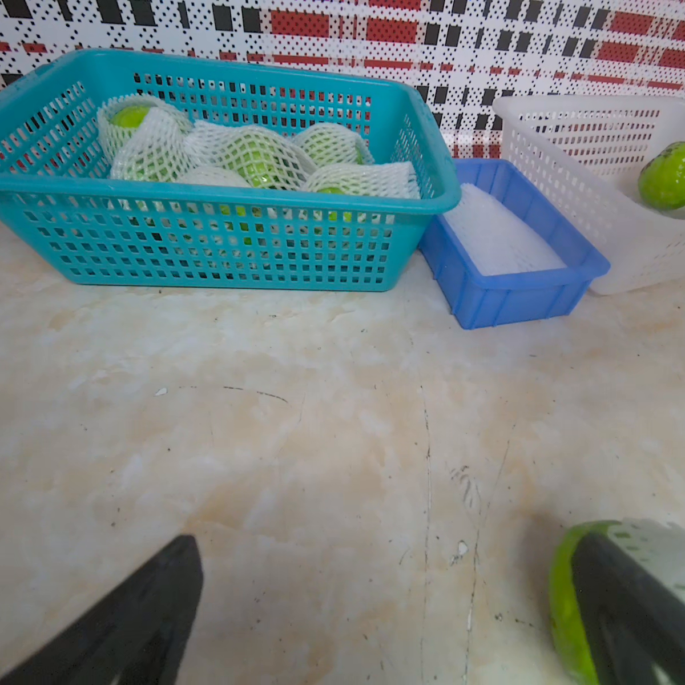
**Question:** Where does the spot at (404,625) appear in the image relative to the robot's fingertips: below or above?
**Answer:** The spot at (404,625) appears below the robot's fingertips in the image.

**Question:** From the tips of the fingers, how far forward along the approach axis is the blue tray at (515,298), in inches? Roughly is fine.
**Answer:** 10 in forward.

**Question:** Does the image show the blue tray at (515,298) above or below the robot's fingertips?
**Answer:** In the image, the blue tray at (515,298) is above the robot's fingertips.

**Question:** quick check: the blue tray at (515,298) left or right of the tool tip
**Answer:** Pretty sure it's right.

